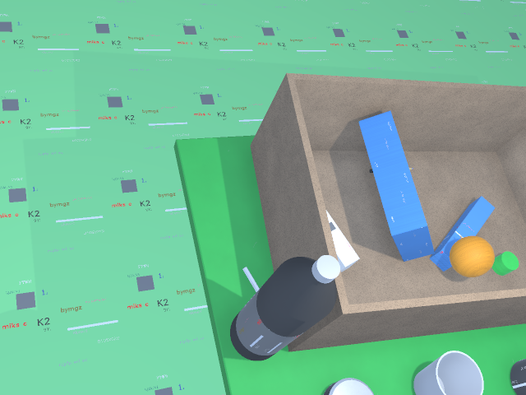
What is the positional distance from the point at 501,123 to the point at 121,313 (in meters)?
1.167

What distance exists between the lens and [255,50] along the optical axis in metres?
2.338

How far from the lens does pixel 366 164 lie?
1.159m

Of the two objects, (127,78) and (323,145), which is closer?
(323,145)

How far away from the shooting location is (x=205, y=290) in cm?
95.4

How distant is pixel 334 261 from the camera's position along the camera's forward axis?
0.671 meters

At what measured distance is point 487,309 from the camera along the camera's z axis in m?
0.888

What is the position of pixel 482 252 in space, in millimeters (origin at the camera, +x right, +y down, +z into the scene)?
(384, 96, 988)

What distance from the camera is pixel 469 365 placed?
0.924 m

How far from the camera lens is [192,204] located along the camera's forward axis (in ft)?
3.293

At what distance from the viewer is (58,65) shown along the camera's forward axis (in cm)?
202.6

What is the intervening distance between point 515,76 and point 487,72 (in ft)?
0.531

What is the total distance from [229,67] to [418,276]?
142.9 centimetres

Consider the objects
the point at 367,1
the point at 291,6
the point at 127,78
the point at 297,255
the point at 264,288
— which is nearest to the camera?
the point at 264,288

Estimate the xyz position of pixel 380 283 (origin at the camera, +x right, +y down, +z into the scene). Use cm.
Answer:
(21.7, 15.8, 103.7)

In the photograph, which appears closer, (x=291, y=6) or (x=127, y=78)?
(x=127, y=78)

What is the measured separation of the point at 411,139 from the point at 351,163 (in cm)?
13.7

